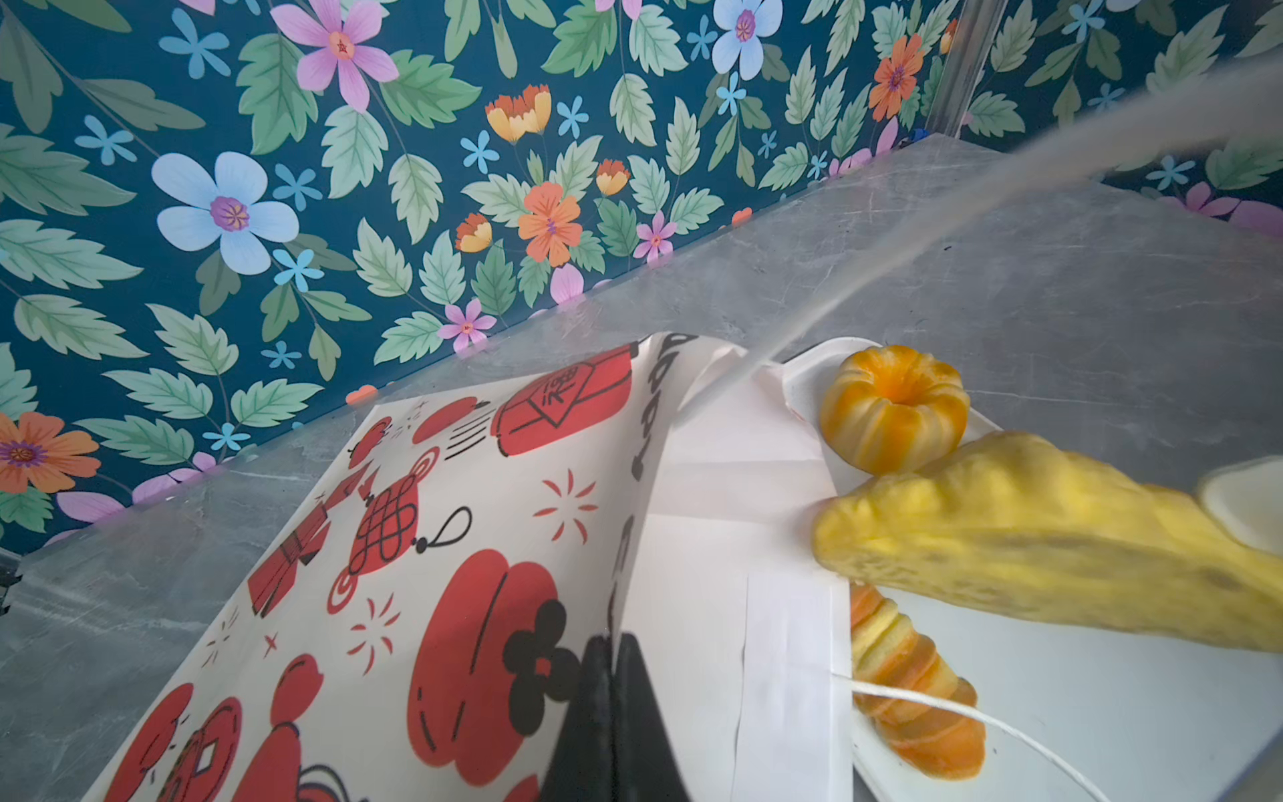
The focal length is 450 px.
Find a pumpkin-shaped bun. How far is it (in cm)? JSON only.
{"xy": [897, 405], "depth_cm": 29.8}
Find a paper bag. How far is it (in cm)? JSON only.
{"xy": [381, 672], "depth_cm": 12.9}
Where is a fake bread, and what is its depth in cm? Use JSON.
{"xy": [937, 739], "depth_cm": 20.8}
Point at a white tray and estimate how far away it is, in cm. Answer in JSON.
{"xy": [1098, 706], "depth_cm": 22.6}
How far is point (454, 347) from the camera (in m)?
0.504
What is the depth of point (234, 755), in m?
0.139
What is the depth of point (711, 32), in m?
0.443
